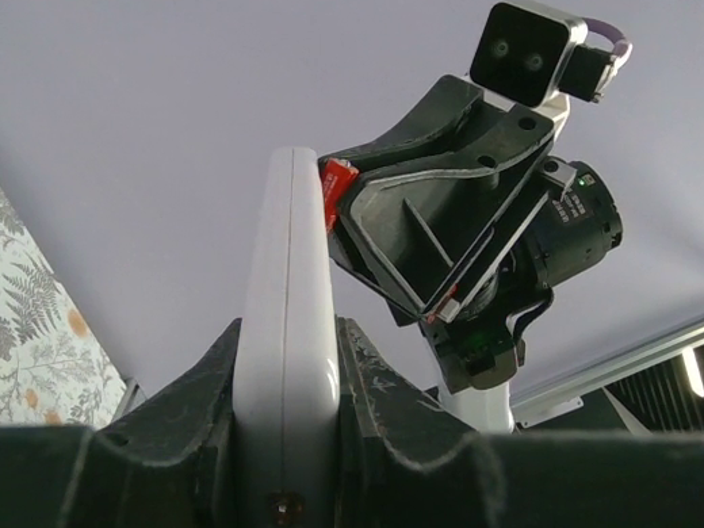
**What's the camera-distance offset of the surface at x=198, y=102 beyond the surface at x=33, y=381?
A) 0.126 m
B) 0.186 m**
A) 0.126 m

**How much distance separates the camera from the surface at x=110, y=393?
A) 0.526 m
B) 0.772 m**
B) 0.772 m

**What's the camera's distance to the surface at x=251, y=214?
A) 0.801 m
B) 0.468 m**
A) 0.801 m

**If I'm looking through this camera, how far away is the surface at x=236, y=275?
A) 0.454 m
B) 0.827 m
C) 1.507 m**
B) 0.827 m

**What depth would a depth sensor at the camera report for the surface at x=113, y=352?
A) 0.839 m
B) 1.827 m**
A) 0.839 m

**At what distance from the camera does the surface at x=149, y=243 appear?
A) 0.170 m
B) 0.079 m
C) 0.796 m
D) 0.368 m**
C) 0.796 m

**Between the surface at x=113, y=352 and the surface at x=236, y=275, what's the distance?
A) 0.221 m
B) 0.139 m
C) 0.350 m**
A) 0.221 m

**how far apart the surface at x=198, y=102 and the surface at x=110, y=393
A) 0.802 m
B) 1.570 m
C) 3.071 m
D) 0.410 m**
D) 0.410 m

